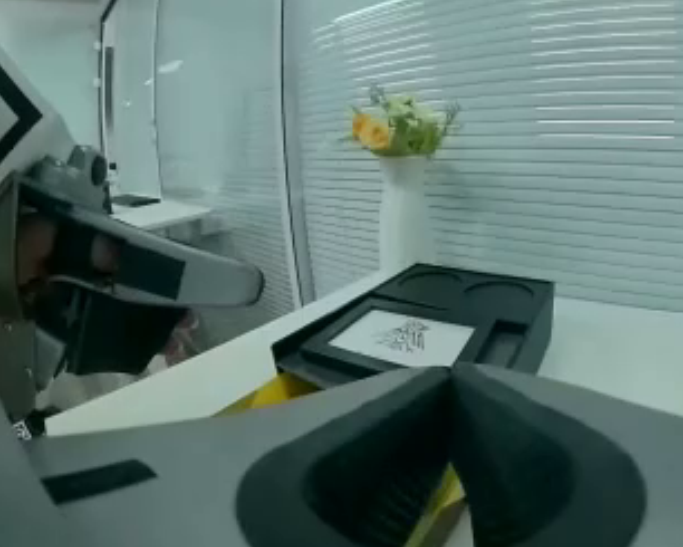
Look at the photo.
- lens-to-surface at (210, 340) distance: 180.2 centimeters.
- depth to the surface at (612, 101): 32.3 centimeters.
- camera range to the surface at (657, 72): 26.2 centimeters.
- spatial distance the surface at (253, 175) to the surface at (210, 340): 106.8 centimeters.
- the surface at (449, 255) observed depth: 61.4 centimeters.
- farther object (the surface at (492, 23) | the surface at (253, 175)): The surface at (253, 175).
